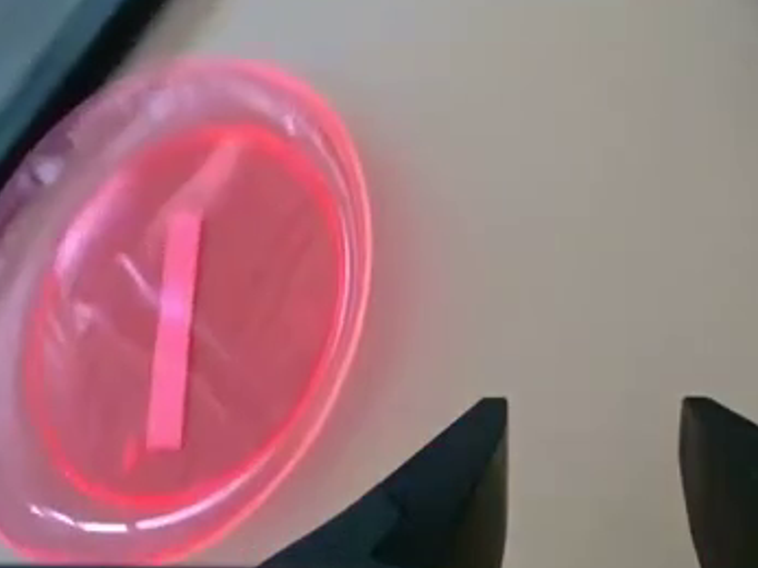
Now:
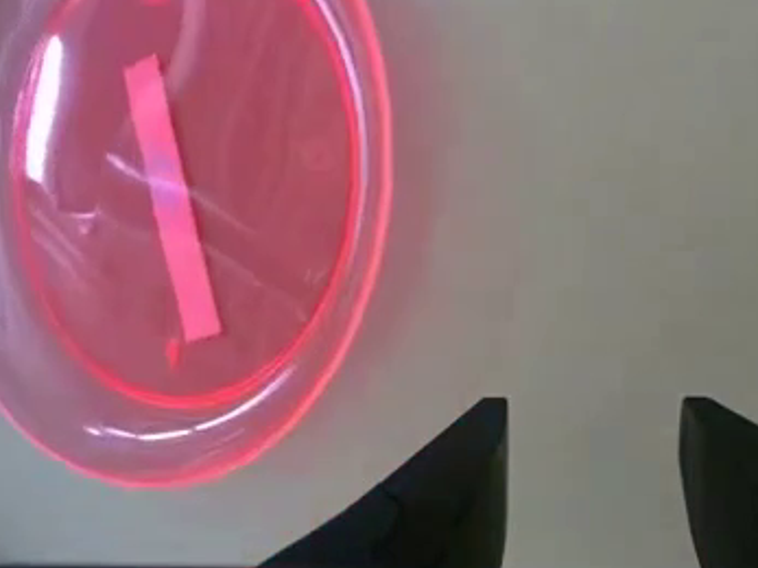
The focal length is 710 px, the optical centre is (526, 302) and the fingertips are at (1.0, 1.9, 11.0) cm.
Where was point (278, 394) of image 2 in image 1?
[219, 505]
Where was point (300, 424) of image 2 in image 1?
[234, 533]
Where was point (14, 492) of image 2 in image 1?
out of view
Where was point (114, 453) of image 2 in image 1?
[51, 535]
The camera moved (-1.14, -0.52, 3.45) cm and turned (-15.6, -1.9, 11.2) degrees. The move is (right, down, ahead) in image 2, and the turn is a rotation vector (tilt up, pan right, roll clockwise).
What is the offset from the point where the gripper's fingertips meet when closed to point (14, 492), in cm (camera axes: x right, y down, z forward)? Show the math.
Same point in image 1: out of view, so can't triangulate
Estimated depth ≈ 19.2 cm
Right of the camera ≈ -14.0 cm
Down from the camera ≈ 5.2 cm
From the fingertips = (right, down, depth) - fingertips = (-14.0, 5.2, 19.2) - (1.0, 1.9, 11.0) = (-15.0, 3.3, 8.2) cm
Between the fingers? no
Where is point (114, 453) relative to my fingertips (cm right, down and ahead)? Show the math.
Same point in image 1: (51, 535)
Lens distortion: small
Without the rotation = (51, 535) rotated by (15.6, 1.9, -11.2) degrees = (144, 410)
Disparity in y = 410 - 453 = -43 px
Pixels from centre = 410 - 302 = 108 px
Depth = (focal length * move down - pixels from centre * move ahead) / disparity = (710 * (-0.52) - 108 * 3.45) / (-43) = (-369.2 - 372.6) / (-43) = -741.8 / (-43) = 17.3 cm
Right of the camera = (x - centre x) * depth / focal length = (114 - 526) * 17.3 / 710 = -10.0 cm
Down from the camera = (y - centre y) * depth / focal length = (453 - 302) * 17.3 / 710 = 3.7 cm
From the fingertips = (right, down, depth) - fingertips = (-10.0, 3.7, 17.3) - (1.0, 1.9, 11.0) = (-11.0, 1.8, 6.3) cm
Between the fingers? no
